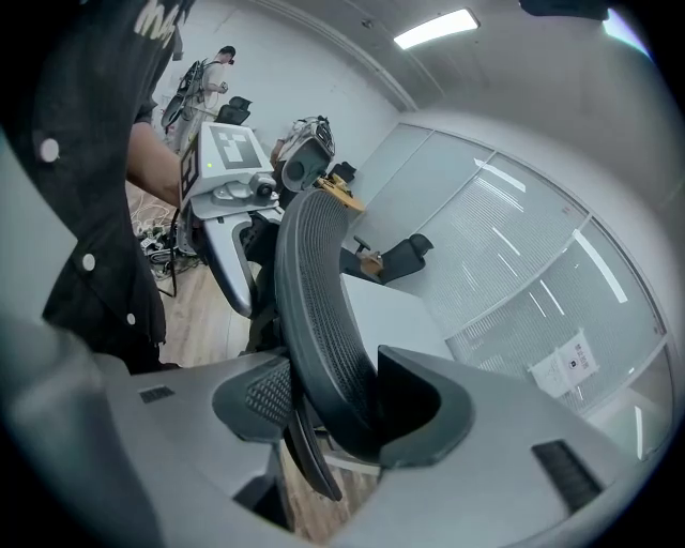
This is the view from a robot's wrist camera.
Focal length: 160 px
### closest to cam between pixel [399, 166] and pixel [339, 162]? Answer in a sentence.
Pixel [399, 166] is the nearer one.

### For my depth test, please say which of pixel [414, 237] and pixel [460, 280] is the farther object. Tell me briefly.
pixel [414, 237]

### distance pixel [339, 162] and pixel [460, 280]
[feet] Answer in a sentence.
That's roughly 11.1 feet.

